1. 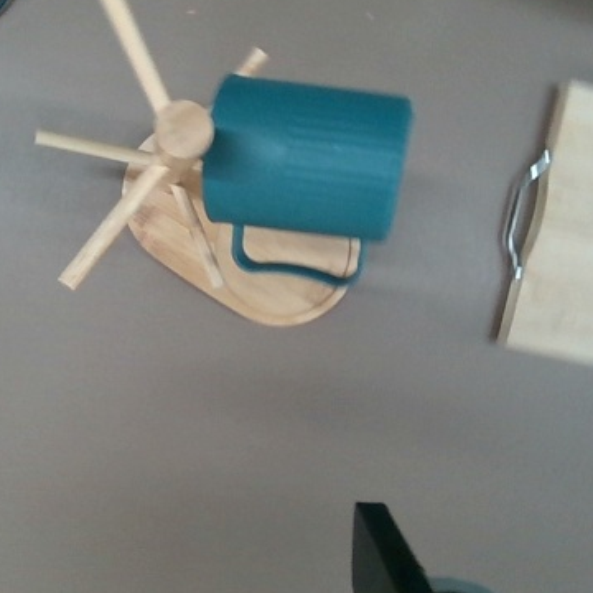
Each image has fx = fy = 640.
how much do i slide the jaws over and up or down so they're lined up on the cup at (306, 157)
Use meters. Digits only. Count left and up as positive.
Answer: (-0.059, +0.117)
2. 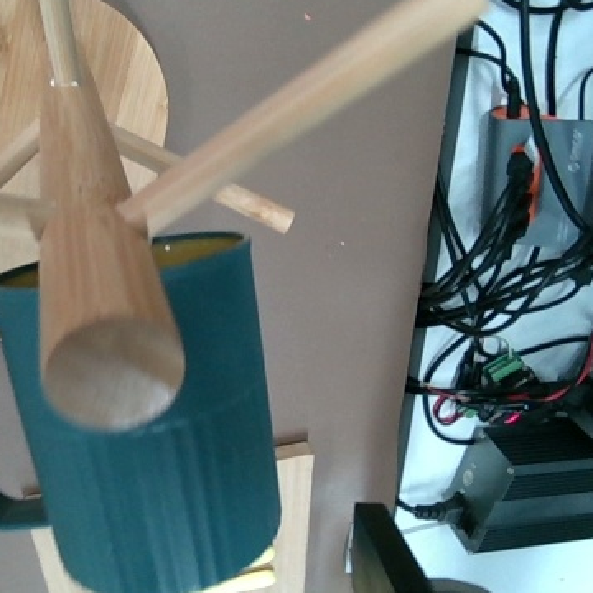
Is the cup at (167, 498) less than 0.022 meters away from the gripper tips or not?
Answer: Yes.
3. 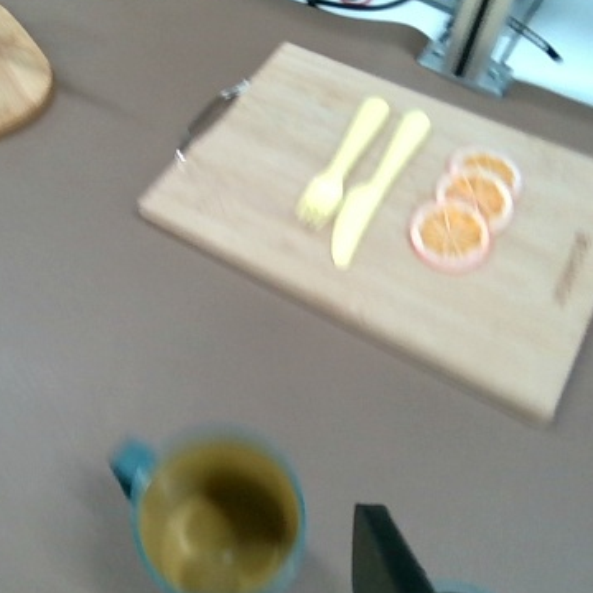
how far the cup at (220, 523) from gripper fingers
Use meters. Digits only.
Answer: 0.222
